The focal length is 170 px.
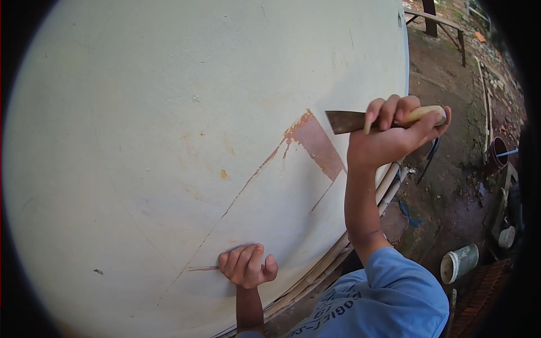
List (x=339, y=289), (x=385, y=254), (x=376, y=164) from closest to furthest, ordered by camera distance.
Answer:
1. (x=376, y=164)
2. (x=385, y=254)
3. (x=339, y=289)

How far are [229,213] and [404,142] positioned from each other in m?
0.232

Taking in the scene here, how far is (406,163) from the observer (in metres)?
1.402

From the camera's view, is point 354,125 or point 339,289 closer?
point 354,125

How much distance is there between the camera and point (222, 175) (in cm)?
18.4

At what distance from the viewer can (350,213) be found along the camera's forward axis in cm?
30.6

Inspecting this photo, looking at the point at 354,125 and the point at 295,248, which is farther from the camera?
the point at 295,248

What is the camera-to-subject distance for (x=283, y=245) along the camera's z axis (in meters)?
0.417

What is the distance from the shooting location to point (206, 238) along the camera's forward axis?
0.713 feet

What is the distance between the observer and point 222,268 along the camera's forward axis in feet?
0.825

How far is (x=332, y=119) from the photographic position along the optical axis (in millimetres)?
212

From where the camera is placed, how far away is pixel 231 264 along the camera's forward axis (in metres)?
0.244

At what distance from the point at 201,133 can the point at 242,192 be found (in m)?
0.099

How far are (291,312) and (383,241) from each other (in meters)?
1.831

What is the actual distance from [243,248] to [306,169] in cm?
17.0

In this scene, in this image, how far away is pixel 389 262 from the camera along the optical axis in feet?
0.686

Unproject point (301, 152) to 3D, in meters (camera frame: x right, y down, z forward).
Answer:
(0.047, -0.018, 0.253)

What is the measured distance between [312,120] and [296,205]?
6.98 inches

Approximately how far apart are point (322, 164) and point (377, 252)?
0.683 ft

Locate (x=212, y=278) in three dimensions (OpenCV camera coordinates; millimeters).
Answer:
(-122, 245, 299)

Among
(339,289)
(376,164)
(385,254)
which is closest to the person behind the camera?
(376,164)

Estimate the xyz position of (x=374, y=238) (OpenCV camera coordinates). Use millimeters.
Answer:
(223, 157, 293)

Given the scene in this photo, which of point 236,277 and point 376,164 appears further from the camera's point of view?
point 236,277
